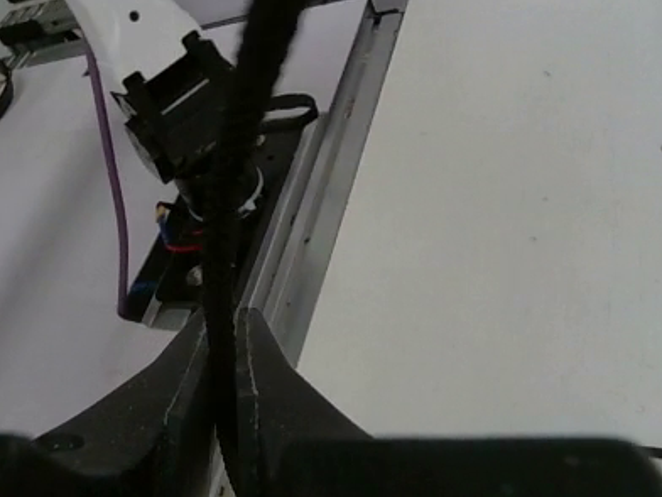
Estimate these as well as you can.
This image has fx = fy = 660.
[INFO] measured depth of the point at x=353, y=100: 601 mm
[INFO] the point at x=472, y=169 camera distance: 489 mm
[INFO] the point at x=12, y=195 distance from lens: 683 mm
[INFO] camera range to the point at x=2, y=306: 556 mm
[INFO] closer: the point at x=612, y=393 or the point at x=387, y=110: the point at x=612, y=393
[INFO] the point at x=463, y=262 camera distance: 435 mm
